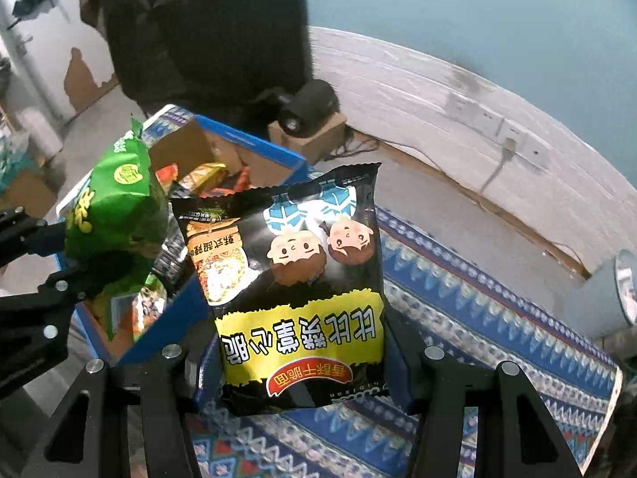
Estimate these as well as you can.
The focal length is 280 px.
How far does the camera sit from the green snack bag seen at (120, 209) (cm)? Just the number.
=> 10.2
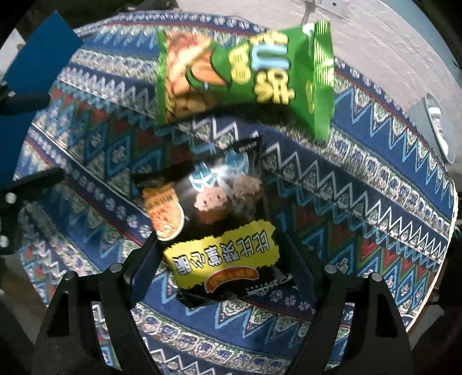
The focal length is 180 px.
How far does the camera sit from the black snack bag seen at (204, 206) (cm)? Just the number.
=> 9.4
